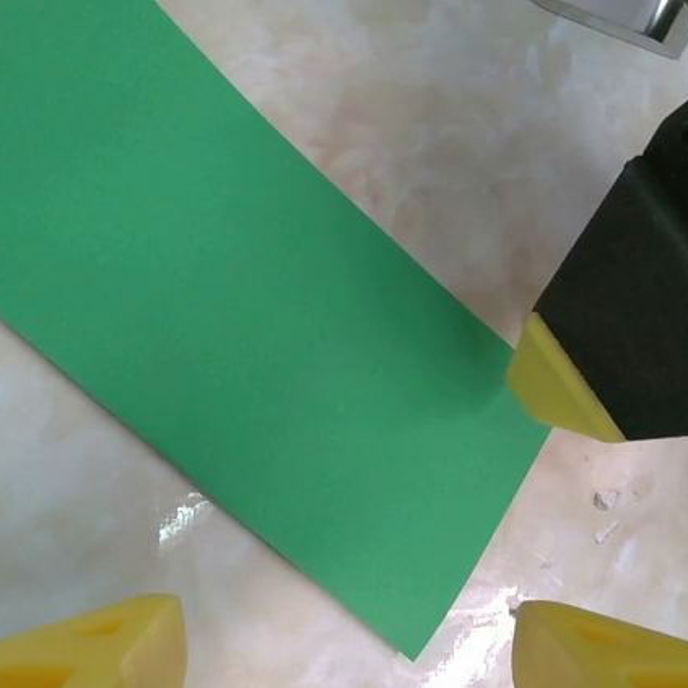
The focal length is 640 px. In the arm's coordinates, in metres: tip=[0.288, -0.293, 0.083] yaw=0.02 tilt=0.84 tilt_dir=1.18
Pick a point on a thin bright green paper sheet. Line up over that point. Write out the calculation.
Thin bright green paper sheet: at (57, 147)
Spot straight below the gripper: (236, 613)
Offset right in the image ≈ -0.055 m
Offset up in the image ≈ 0.115 m
Image right, in the arm's axes = (cos(yaw), sin(yaw)) = (cos(0.02), sin(0.02)) = (1.000, 0.020)
Image up, in the arm's axes = (-sin(yaw), cos(yaw)) = (-0.020, 1.000)
Move = offset right × image right + offset up × image up = -0.055 × (1.000, 0.020) + 0.115 × (-0.020, 1.000) = (-0.057, 0.114) m
Goal = tip + move = (0.288, -0.293) + (-0.057, 0.114) = (0.231, -0.179) m
Length of the move = √((-0.057)² + 0.114²) = 0.127 m
Lined up before the move (within 0.02 m)? 0.127 ≥ 0.02, so no
